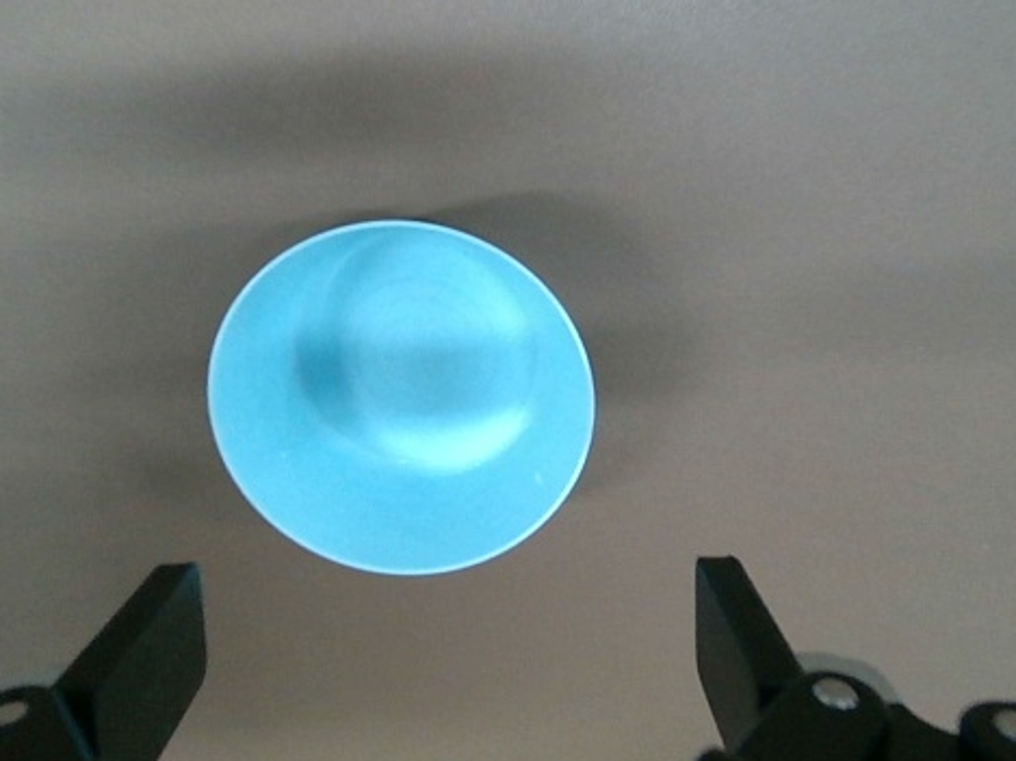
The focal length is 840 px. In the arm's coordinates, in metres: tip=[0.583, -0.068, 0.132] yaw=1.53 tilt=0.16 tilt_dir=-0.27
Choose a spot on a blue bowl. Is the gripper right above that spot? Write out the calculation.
Blue bowl: at (401, 397)
Where the gripper would land: (485, 329)
Error right in the image ≈ -0.032 m
Error up in the image ≈ -0.026 m
Image right, in the arm's axes = (cos(yaw), sin(yaw)) = (cos(1.53), sin(1.53)) = (0.041, 0.999)
Image up, in the arm's axes = (-sin(yaw), cos(yaw)) = (-0.999, 0.041)
Move = error right · image right + error up · image up = -0.032 · (0.041, 0.999) + (-0.026) · (-0.999, 0.041) = (0.025, -0.033) m
Goal = tip + move = (0.583, -0.068) + (0.025, -0.033) = (0.608, -0.101) m
Distance to move = √(0.025² + (-0.033)²) = 0.041 m
Lined up (within 0.02 m)? 0.041 ≥ 0.02, so no
